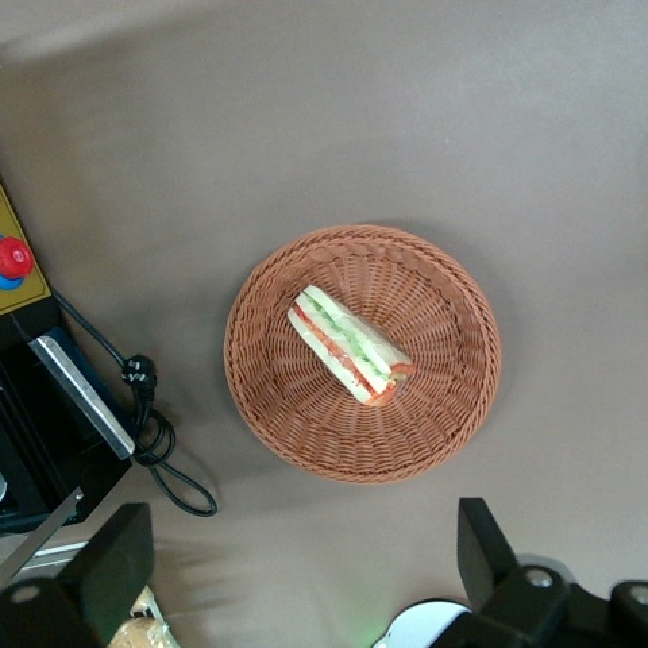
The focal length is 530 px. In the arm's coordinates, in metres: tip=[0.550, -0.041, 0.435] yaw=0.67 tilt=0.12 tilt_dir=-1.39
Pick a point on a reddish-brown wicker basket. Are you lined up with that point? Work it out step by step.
Reddish-brown wicker basket: at (386, 273)
Where the gripper would land: (382, 274)
Error right in the image ≈ 0.005 m
Error up in the image ≈ 0.001 m
Image right, in the arm's axes = (cos(yaw), sin(yaw)) = (cos(0.67), sin(0.67)) = (0.784, 0.621)
Image up, in the arm's axes = (-sin(yaw), cos(yaw)) = (-0.621, 0.784)
Move = error right · image right + error up · image up = 0.005 · (0.784, 0.621) + 0.001 · (-0.621, 0.784) = (0.003, 0.004) m
New position = tip + move = (0.550, -0.041) + (0.003, 0.004) = (0.553, -0.037) m
Distance to move = √(0.003² + 0.004²) = 0.005 m
Lined up (within 0.02 m)? 0.005 < 0.02, so yes
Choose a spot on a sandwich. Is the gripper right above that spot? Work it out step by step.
Sandwich: at (371, 367)
Where the gripper would land: (382, 274)
Error right in the image ≈ -0.007 m
Error up in the image ≈ -0.073 m
Image right, in the arm's axes = (cos(yaw), sin(yaw)) = (cos(0.67), sin(0.67)) = (0.784, 0.621)
Image up, in the arm's axes = (-sin(yaw), cos(yaw)) = (-0.621, 0.784)
Move = error right · image right + error up · image up = -0.007 · (0.784, 0.621) + (-0.073) · (-0.621, 0.784) = (0.040, -0.062) m
New position = tip + move = (0.550, -0.041) + (0.040, -0.062) = (0.590, -0.103) m
Distance to move = √(0.040² + (-0.062)²) = 0.074 m
Lined up (within 0.02 m)? 0.074 ≥ 0.02, so no
